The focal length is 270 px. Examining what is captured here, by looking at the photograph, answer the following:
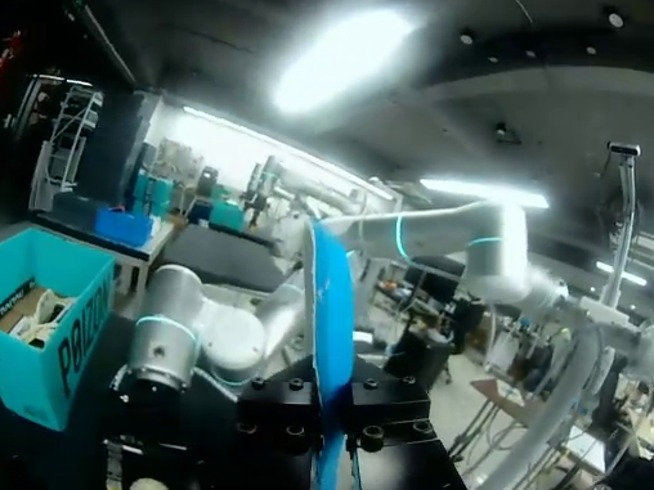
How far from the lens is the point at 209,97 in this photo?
4706 mm

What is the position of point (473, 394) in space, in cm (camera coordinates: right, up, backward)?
(162.3, -164.1, -236.9)

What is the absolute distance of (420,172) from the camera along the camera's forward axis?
5918 mm

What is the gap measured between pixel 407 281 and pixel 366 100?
2.841 m

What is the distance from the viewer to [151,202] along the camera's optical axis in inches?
63.72

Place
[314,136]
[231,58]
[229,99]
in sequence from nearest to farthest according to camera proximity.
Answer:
[231,58]
[229,99]
[314,136]

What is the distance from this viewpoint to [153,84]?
4060 millimetres

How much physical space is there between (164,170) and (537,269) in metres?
5.931

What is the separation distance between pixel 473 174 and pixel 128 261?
18.181 feet

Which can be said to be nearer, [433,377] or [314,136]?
[433,377]

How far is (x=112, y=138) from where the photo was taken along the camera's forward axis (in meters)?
1.179

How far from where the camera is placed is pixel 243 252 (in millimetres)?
1911

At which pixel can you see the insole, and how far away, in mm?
(330, 327), 92 mm

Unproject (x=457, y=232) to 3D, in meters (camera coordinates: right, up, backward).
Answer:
(0.244, 0.026, -0.469)

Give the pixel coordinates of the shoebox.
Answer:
[26,314]

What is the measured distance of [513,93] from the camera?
6.933 ft

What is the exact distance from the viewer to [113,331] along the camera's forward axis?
1.527 ft

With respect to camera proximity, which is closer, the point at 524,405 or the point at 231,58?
the point at 524,405

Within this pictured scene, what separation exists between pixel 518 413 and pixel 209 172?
582.7cm
